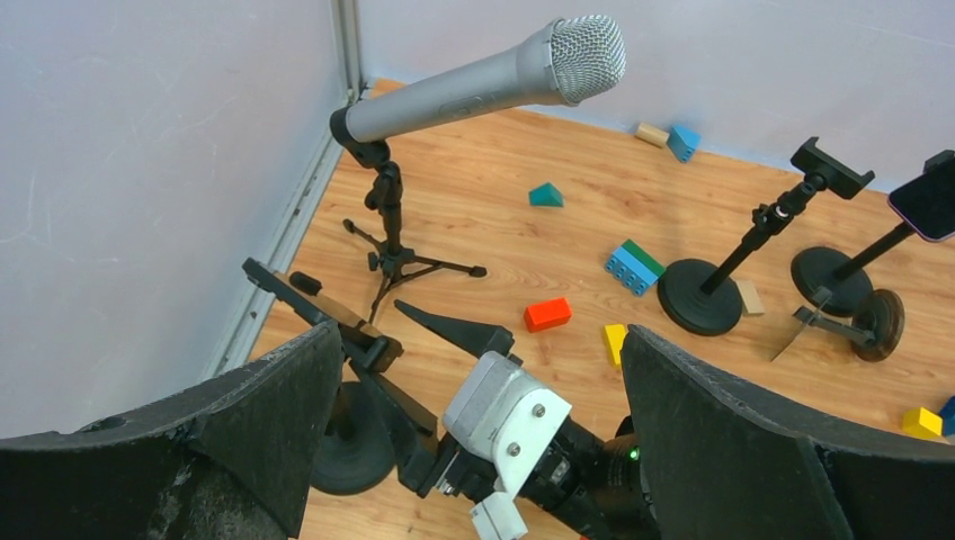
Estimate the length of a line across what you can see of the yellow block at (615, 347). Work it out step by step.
Physical size ≈ 5.1 cm
Edges: (615, 324), (615, 366)
Size in pixels = 366 - 324 = 42 px
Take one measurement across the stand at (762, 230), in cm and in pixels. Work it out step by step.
Physical size ≈ 24.4 cm
Edges: (677, 322), (831, 157)
Size in pixels = sqrt((831 - 677)^2 + (322 - 157)^2) = 226 px
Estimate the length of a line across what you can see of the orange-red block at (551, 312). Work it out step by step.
Physical size ≈ 5.7 cm
Edges: (524, 320), (570, 308)
Size in pixels = sqrt((570 - 524)^2 + (320 - 308)^2) = 48 px
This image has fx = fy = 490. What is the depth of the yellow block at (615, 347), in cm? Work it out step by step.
Distance from the camera = focal length * physical size / size in pixels = 490 * 5.1 / 42 = 59.5 cm
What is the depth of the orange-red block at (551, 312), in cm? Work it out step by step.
Distance from the camera = focal length * physical size / size in pixels = 490 * 5.7 / 48 = 58.2 cm
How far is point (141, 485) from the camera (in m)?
0.060
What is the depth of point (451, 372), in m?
0.549
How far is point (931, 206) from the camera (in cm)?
51.0
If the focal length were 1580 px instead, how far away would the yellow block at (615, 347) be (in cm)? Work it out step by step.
Distance from the camera = focal length * physical size / size in pixels = 1580 * 5.1 / 42 = 191.9 cm
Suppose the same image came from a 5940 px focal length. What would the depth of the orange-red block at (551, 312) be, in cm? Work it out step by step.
Distance from the camera = focal length * physical size / size in pixels = 5940 * 5.7 / 48 = 705.4 cm
